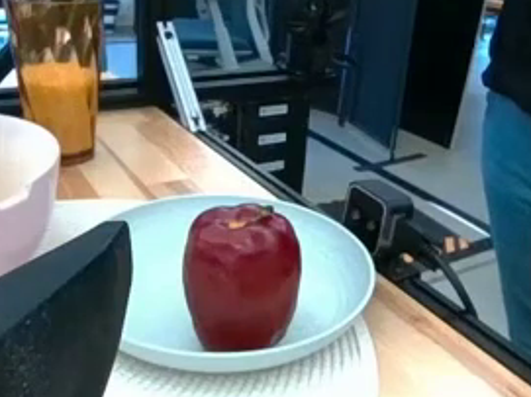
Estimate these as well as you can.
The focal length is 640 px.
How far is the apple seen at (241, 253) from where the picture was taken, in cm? 32.5 centimetres
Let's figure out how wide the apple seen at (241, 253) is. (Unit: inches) 2.4 inches
